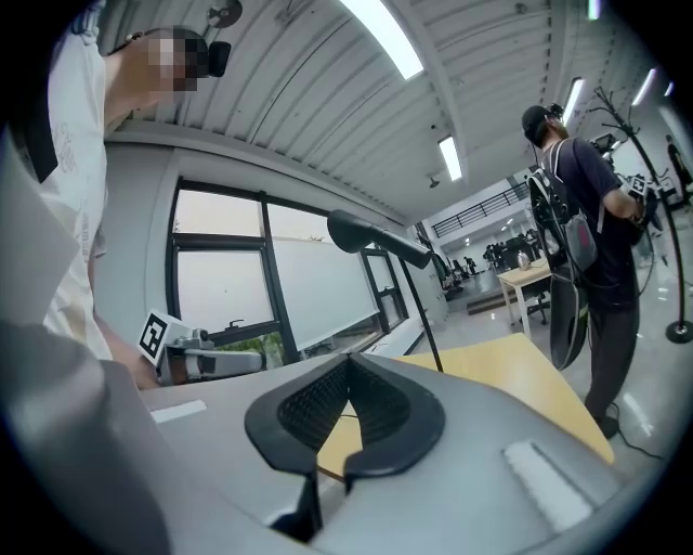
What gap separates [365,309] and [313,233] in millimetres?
1363

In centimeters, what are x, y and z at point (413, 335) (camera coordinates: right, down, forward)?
(109.7, 102.6, 258.2)

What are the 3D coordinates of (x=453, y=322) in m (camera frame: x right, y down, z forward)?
(2.140, 0.969, 2.946)

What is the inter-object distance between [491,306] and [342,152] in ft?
12.523

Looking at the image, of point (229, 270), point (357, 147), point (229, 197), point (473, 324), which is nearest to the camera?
point (229, 270)

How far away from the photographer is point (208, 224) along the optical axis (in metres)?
1.224

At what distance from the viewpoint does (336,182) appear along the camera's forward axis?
2.236 meters

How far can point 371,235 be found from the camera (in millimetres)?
400

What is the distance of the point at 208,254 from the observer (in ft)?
3.815

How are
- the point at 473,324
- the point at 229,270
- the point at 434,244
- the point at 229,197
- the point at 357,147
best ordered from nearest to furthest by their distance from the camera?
the point at 229,270 → the point at 229,197 → the point at 357,147 → the point at 473,324 → the point at 434,244

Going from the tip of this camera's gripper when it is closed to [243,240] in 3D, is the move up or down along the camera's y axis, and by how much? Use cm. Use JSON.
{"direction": "up", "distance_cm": 38.9}

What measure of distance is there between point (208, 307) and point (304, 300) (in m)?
0.954

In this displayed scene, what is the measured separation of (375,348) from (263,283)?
5.244 feet

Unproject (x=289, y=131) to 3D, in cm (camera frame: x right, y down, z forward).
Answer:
(-61.8, -150.5, 133.1)

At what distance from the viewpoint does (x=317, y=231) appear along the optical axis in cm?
233.3

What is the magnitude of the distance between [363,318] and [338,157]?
226.0 centimetres

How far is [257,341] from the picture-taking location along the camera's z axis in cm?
127.2

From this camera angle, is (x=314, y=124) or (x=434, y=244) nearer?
(x=314, y=124)

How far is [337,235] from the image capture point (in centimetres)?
43.8

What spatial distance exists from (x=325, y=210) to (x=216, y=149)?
1748mm

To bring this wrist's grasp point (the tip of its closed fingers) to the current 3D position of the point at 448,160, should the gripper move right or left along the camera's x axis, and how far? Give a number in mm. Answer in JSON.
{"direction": "right", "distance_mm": 1428}

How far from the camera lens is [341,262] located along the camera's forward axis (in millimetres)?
2409

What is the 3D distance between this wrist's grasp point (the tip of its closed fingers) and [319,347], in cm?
183.1

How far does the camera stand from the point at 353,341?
6.987 feet

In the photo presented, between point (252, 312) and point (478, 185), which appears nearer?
point (252, 312)

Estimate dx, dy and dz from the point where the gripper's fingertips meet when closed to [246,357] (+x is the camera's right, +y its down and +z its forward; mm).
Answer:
(-113, 43, 55)

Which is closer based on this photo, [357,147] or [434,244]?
[357,147]
